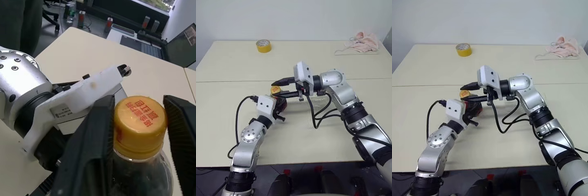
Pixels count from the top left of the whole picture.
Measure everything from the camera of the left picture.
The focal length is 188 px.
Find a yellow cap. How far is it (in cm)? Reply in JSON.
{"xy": [140, 122], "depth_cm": 8.6}
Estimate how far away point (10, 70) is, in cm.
17.4
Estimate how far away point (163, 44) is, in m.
1.03
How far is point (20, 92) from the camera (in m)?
0.16
